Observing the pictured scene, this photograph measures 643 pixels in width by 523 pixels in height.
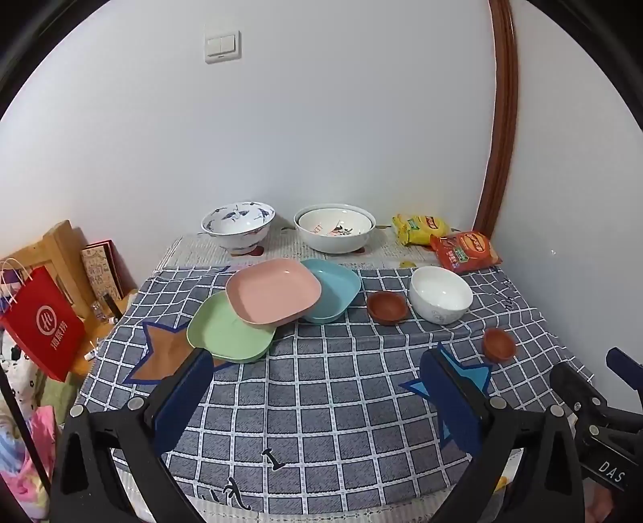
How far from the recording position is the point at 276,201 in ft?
2.105

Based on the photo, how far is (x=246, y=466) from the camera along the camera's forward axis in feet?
0.717

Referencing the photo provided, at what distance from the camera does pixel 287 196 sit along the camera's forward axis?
637mm

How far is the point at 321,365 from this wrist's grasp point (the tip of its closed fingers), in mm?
225

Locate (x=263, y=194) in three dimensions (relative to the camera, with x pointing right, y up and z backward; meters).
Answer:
(-0.146, 0.229, -0.625)

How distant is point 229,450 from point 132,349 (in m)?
0.232

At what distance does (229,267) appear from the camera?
0.514 meters

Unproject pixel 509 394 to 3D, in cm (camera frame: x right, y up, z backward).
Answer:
(30.4, -18.0, -27.1)

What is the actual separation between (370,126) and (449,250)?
14.49 inches

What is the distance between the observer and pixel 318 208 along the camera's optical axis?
64.1 centimetres

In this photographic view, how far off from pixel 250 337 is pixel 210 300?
108 mm

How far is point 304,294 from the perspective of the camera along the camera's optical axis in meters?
0.398

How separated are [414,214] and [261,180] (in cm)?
46.0

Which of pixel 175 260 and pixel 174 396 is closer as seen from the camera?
pixel 174 396

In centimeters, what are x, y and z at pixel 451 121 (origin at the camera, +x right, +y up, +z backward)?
(38.3, 45.4, -52.7)

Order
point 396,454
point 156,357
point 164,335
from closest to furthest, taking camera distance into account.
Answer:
point 396,454, point 156,357, point 164,335

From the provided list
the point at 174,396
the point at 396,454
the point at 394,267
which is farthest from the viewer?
the point at 394,267

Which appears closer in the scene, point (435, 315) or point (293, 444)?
point (293, 444)

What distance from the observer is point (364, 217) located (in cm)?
61.0

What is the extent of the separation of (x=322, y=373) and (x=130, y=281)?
2.667 feet

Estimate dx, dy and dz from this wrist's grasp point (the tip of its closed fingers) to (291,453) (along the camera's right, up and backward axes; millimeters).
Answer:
(-30, -167, -107)

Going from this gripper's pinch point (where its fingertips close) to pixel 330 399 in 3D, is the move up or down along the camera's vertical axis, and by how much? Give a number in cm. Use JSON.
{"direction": "down", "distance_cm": 12.2}

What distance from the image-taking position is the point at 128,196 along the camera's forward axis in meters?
0.555

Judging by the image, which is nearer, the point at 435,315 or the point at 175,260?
the point at 435,315

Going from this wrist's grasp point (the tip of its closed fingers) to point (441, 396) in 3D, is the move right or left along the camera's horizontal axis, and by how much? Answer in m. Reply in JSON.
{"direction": "right", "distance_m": 0.051}

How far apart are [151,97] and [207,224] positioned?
414 millimetres

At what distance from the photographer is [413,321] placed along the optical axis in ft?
1.350
